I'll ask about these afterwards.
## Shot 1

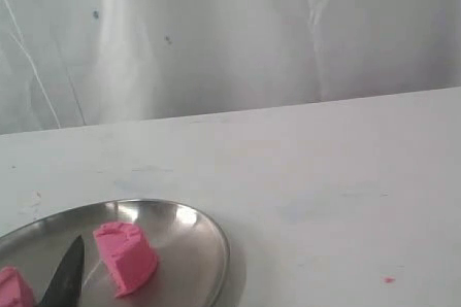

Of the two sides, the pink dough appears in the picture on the left.
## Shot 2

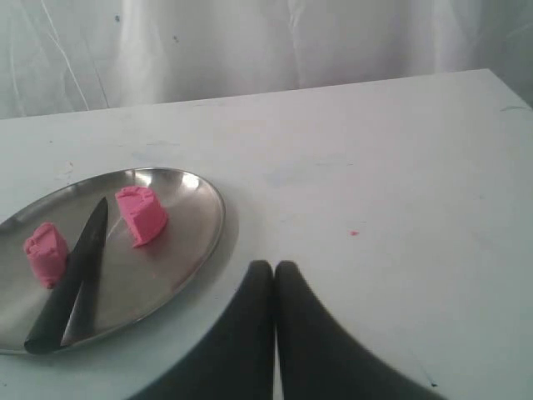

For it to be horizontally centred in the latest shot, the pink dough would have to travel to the right.
